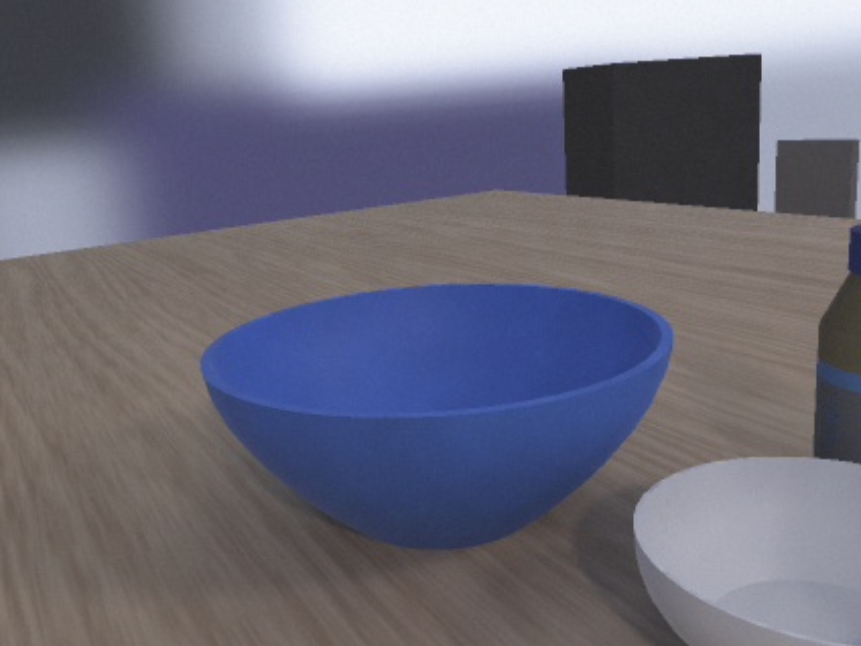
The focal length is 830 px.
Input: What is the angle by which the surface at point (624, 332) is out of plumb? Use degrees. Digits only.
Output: 18
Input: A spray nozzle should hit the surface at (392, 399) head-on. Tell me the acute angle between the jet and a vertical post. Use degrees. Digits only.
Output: 49
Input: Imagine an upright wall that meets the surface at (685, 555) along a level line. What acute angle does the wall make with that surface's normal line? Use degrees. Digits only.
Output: 50
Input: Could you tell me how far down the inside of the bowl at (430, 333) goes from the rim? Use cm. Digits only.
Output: 6.6
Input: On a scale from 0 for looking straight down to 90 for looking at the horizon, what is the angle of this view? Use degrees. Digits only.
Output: 75
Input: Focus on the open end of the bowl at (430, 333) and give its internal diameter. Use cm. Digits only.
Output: 16.6
